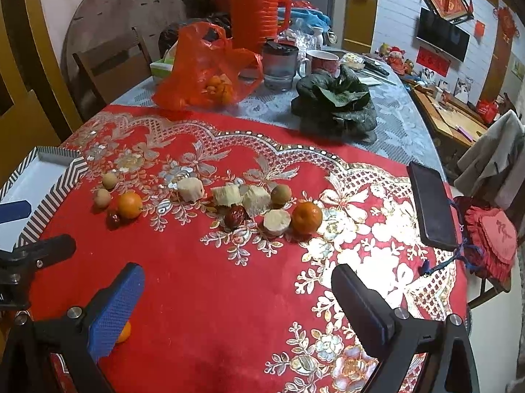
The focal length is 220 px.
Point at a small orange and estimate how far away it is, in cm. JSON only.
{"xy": [307, 215], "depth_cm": 22.6}
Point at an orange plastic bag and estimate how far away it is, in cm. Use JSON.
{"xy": [202, 62], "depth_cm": 32.2}
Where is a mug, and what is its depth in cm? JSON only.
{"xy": [317, 59], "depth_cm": 43.2}
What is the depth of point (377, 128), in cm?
38.8
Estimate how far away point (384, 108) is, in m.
0.447
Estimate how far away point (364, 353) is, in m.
0.156
